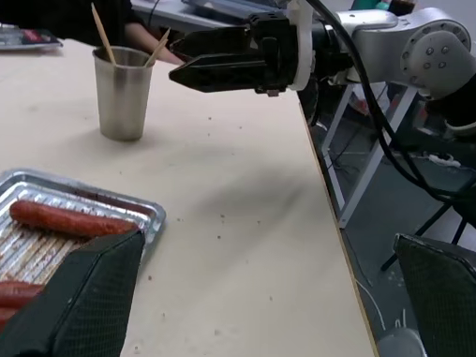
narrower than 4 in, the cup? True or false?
true
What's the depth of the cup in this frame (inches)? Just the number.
15.4
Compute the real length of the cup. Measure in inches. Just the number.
4.3
